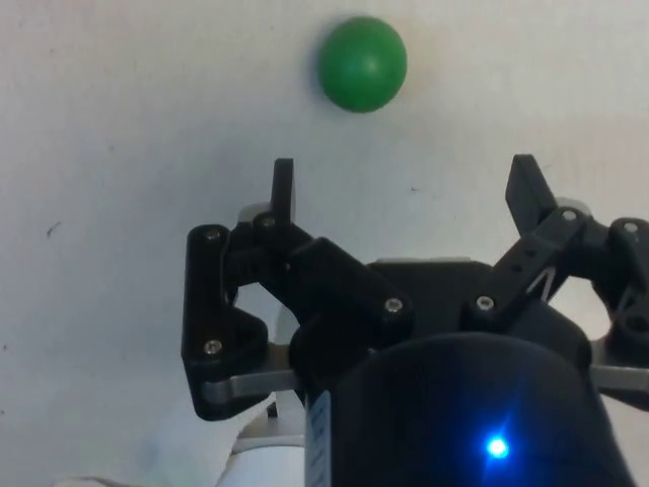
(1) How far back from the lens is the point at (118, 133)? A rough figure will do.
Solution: 35 centimeters
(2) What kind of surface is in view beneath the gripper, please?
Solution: A pale, off-white flat surface
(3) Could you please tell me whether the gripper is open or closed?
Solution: It is open
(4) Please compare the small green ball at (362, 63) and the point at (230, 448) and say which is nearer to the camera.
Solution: the small green ball at (362, 63)
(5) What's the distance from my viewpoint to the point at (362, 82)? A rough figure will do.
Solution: 29 centimeters
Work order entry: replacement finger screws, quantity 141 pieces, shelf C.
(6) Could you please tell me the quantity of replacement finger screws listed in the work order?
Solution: 141 pieces
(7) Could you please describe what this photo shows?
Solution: A black robotic gripper with two fingers reaches in from the bottom of the photo, with a blue light glowing on its body. Beyond its fingertips, a round green object rests on a pale surface with a few small dark marks.
